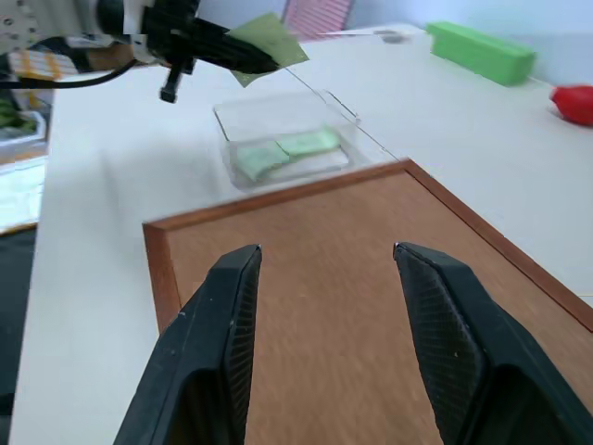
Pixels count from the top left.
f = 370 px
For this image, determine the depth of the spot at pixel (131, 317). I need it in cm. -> 25.7
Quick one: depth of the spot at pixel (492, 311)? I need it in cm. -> 6.5
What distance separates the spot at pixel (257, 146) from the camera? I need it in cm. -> 40.9
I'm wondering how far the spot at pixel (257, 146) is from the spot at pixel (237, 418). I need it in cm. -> 36.5
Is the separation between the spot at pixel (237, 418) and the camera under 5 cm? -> No.
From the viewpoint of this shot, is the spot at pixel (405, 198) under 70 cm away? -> Yes.
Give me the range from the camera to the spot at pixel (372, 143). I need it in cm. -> 43.8
